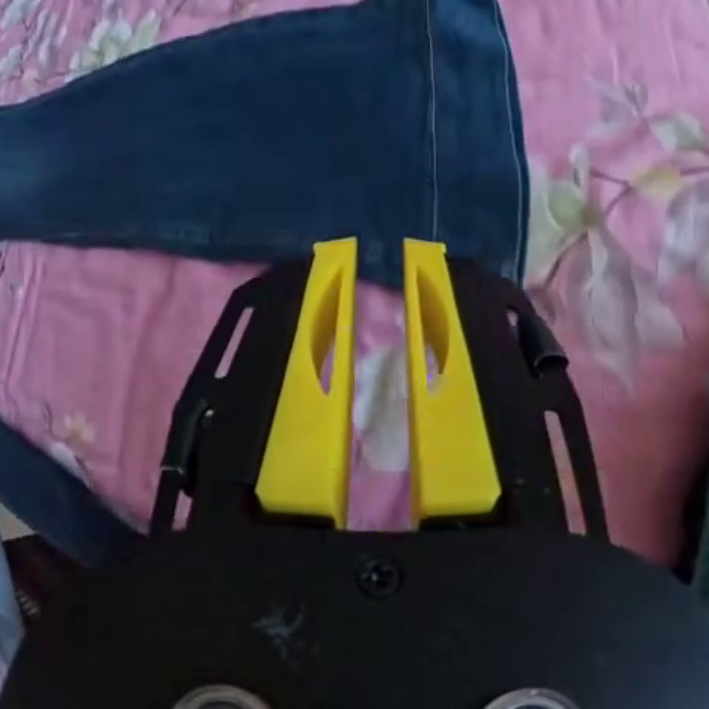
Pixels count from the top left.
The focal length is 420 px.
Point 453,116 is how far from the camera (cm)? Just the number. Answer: 20.6
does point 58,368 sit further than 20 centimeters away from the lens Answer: Yes
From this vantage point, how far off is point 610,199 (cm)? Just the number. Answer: 18.7
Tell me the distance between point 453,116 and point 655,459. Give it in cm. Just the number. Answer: 21.5
